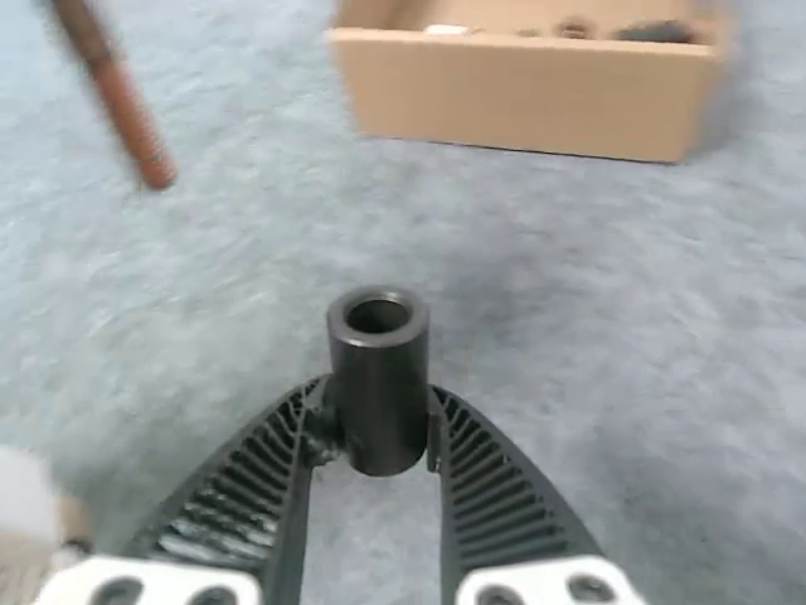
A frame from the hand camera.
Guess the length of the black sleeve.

0.042 m

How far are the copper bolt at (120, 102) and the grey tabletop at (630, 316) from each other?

0.217 m

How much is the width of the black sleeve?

0.020 m

